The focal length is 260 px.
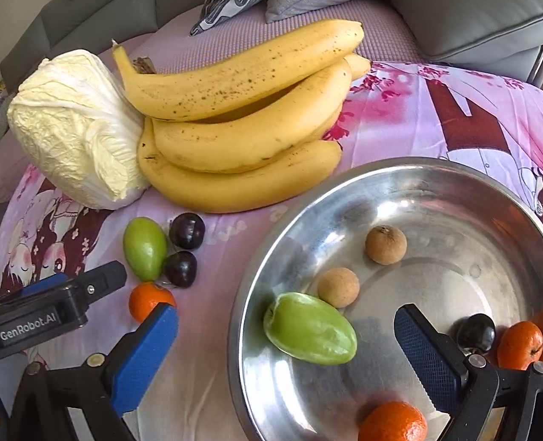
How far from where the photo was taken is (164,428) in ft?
0.47

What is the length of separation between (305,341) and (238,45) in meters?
0.42

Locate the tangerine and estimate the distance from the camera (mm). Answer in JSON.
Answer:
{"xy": [147, 300], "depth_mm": 167}

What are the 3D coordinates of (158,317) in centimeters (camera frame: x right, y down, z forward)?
(-4.6, 3.8, 9.3)

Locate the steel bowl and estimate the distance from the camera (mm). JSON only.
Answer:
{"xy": [441, 179], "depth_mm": 152}

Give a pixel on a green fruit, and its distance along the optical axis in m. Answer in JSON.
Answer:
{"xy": [309, 330], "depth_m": 0.129}

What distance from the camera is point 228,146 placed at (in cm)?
17.1

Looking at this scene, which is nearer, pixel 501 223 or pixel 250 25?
pixel 501 223

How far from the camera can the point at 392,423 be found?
0.315 feet

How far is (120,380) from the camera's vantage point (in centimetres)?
5.9

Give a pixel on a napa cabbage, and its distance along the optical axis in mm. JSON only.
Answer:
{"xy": [74, 132], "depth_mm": 138}

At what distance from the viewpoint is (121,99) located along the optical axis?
0.17 meters

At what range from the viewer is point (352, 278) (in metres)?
0.15

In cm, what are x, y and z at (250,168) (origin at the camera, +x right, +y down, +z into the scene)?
(-1.5, -3.8, 18.7)

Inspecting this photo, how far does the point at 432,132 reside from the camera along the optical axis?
202 millimetres

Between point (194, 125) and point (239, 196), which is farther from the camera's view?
point (239, 196)

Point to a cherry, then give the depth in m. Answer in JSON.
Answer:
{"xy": [475, 332], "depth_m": 0.112}

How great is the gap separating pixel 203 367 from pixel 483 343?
0.19 meters

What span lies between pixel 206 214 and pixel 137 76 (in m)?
0.13

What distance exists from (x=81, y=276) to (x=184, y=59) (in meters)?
0.42

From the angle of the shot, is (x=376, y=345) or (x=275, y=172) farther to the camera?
(x=275, y=172)

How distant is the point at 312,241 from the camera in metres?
0.17
